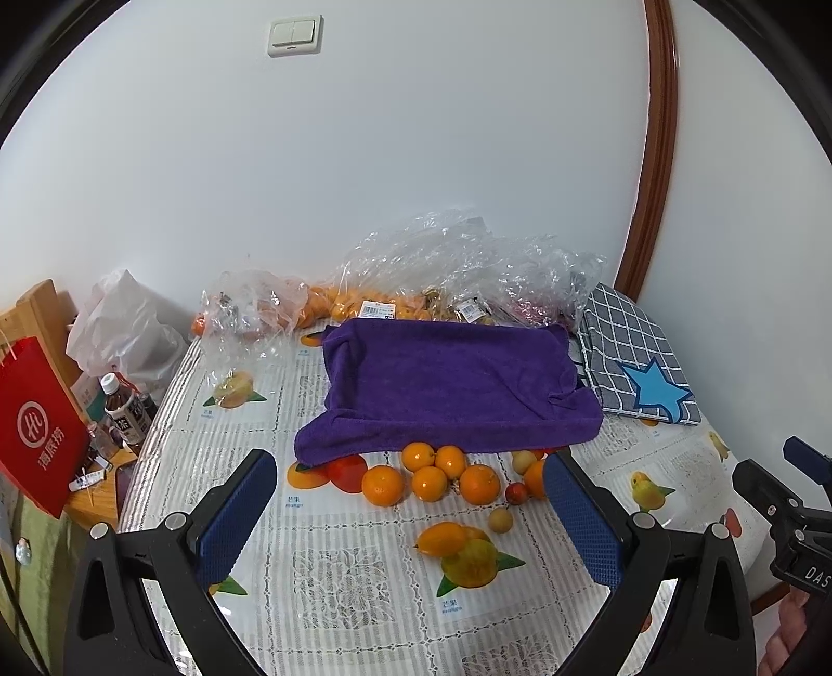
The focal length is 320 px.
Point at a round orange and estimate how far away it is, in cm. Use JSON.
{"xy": [429, 484], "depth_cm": 28.2}
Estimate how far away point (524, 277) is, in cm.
54.2
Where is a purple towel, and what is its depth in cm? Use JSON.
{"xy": [475, 388], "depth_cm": 42.6}
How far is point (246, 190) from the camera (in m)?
0.46
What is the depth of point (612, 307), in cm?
54.8
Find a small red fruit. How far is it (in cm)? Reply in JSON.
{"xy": [515, 491], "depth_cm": 28.8}
